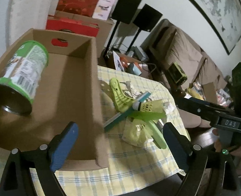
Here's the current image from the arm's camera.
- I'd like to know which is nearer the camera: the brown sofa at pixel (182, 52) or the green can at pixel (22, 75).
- The green can
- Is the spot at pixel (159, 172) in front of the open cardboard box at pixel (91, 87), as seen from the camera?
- No
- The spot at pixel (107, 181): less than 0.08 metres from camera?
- No
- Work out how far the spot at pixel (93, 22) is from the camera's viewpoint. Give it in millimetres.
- Around 535 millimetres
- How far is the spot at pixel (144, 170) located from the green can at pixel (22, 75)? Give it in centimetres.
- Around 31.8 centimetres
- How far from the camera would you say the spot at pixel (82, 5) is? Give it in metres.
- Around 0.448 metres
